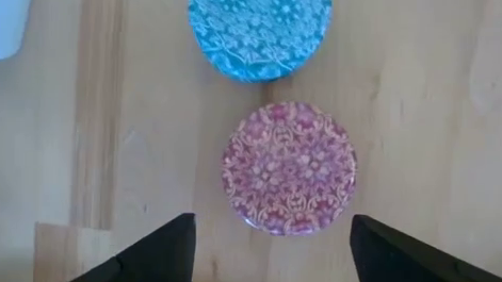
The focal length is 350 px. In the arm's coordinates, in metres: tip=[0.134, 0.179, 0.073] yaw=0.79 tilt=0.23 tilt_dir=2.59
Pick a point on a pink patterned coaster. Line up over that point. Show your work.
Pink patterned coaster: pixel (290, 167)
Spot straight below the gripper: (274, 200)
Gap right in the picture ≈ 0.007 m
Gap up in the picture ≈ 0.014 m
Picture right, in the arm's axes = (cos(yaw), sin(yaw)) = (cos(0.79), sin(0.79)) = (0.704, 0.710)
Picture up, in the arm's axes = (-sin(yaw), cos(yaw)) = (-0.710, 0.704)
Move = gap right × picture right + gap up × picture up = 0.007 × (0.704, 0.710) + 0.014 × (-0.710, 0.704) = (-0.005, 0.015) m
Target = tip + move = (0.134, 0.179) + (-0.005, 0.015) = (0.129, 0.194) m
Distance to move = √((-0.005)² + 0.015²) = 0.016 m
Lined up to begin with (within 0.02 m)? 0.016 < 0.02, so yes
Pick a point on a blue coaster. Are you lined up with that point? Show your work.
Blue coaster: pixel (259, 23)
Spot straight below the gripper: (274, 200)
Gap right in the picture ≈ -0.007 m
Gap up in the picture ≈ 0.075 m
Picture right, in the arm's axes = (cos(yaw), sin(yaw)) = (cos(0.79), sin(0.79)) = (0.704, 0.710)
Picture up, in the arm's axes = (-sin(yaw), cos(yaw)) = (-0.710, 0.704)
Move = gap right × picture right + gap up × picture up = -0.007 × (0.704, 0.710) + 0.075 × (-0.710, 0.704) = (-0.058, 0.048) m
Target = tip + move = (0.134, 0.179) + (-0.058, 0.048) = (0.076, 0.227) m
Distance to move = √((-0.058)² + 0.048²) = 0.075 m
Lined up (within 0.02 m)? 0.075 ≥ 0.02, so no
